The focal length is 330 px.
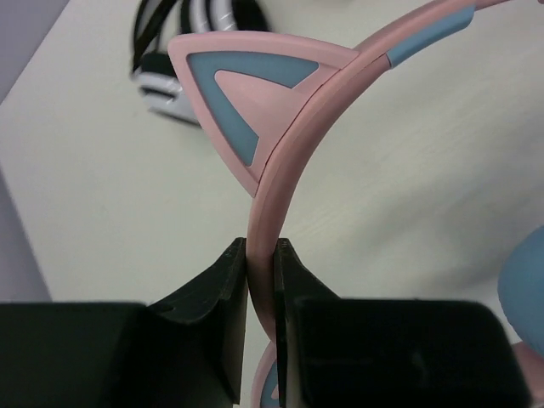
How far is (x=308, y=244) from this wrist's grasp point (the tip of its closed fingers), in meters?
0.192

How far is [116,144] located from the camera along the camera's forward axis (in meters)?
0.456

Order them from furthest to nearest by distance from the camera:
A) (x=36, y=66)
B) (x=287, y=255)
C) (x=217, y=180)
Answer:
1. (x=36, y=66)
2. (x=217, y=180)
3. (x=287, y=255)

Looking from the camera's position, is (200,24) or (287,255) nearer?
(287,255)

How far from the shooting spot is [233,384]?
9.3 cm

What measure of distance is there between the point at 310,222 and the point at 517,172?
179 millimetres

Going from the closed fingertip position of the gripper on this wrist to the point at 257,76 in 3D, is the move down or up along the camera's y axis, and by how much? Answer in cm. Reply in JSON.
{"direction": "up", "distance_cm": 5.6}

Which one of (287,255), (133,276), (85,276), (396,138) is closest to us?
(287,255)

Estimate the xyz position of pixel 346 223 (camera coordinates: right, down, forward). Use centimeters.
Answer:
(6.9, 1.4, 32.0)

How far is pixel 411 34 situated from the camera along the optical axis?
0.327 feet

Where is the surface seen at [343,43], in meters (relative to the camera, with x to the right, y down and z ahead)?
(0.068, -0.160, 0.321)

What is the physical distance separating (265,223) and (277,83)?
1.84 inches

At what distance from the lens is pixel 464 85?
0.276 m

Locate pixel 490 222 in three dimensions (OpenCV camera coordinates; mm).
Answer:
(176, 11, 268)

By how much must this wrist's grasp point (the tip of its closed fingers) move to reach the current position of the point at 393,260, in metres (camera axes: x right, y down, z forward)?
(0.114, 0.031, 0.151)

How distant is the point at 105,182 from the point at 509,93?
47.5 centimetres

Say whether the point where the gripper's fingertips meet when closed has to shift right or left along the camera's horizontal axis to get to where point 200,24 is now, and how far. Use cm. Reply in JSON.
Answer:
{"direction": "left", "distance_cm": 5.7}

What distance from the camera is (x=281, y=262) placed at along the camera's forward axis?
110 millimetres

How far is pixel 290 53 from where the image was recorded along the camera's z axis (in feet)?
0.316

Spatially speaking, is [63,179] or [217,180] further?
[63,179]

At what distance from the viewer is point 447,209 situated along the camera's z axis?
0.282 metres

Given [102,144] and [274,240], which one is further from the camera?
[102,144]

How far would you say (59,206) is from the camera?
51.0cm

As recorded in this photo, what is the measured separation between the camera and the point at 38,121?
0.533 metres

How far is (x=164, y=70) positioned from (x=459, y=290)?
0.319m

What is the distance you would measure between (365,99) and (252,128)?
240 millimetres
